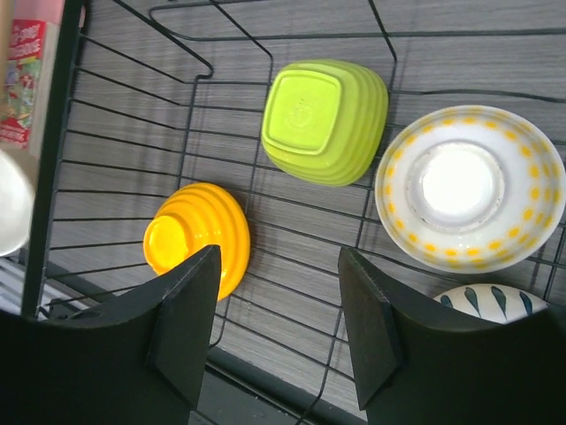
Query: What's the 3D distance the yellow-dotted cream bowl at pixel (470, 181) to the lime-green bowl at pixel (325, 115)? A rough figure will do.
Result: About 4 inches.
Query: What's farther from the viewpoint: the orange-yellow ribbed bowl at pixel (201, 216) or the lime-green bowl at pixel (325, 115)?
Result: The orange-yellow ribbed bowl lies farther out.
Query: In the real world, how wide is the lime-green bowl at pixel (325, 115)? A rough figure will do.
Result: The lime-green bowl at pixel (325, 115): about 4 inches.
